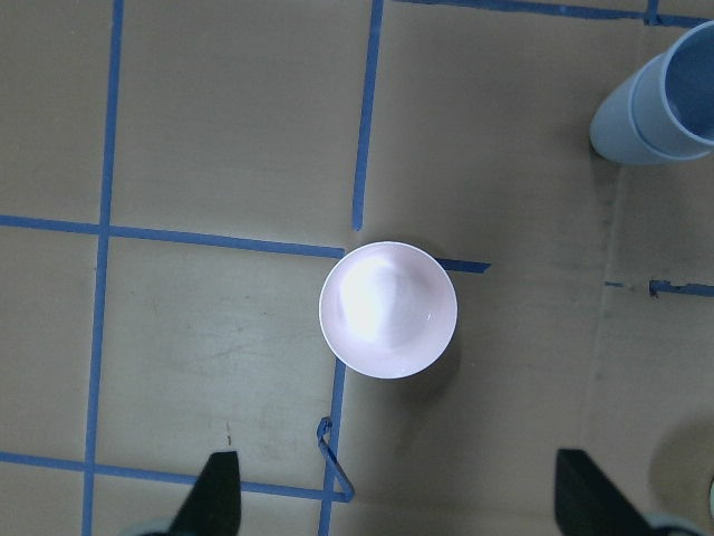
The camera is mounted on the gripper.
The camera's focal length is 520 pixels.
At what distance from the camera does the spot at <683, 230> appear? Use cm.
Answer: approx. 47.3 centimetres
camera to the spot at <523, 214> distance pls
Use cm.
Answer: approx. 47.7 centimetres
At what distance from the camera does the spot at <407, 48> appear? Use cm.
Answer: approx. 46.8 centimetres
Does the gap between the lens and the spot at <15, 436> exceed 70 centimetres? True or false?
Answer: false
